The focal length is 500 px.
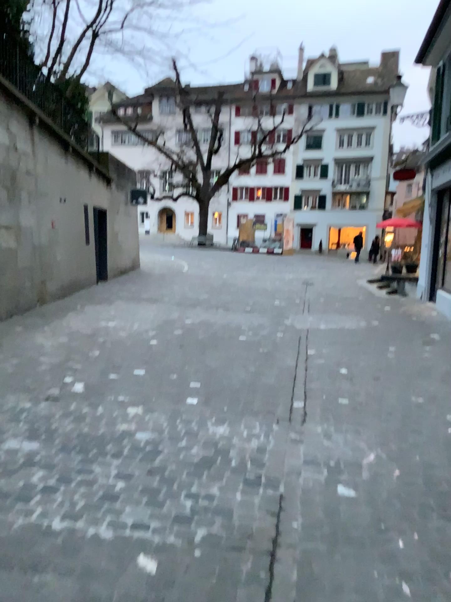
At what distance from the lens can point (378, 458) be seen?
3.00 meters

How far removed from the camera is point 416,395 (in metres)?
4.20

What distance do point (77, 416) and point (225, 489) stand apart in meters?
1.38

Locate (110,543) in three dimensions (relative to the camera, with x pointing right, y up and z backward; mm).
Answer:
(-481, -1047, -2094)

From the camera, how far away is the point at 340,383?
4605 millimetres

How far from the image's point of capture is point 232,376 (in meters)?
4.71

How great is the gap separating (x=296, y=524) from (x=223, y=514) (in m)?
0.34

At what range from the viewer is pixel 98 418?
3.47m

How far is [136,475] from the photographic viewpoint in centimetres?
270

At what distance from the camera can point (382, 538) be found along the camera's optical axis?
219 cm

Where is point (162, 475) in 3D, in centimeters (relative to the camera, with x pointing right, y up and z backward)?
(-34, -99, -271)

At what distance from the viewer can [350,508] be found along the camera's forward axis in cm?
245

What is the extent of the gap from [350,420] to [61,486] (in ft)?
6.85

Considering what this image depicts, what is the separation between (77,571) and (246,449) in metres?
1.40

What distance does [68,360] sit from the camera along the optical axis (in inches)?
193

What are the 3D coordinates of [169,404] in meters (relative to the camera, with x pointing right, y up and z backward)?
(-0.43, -0.85, -3.86)
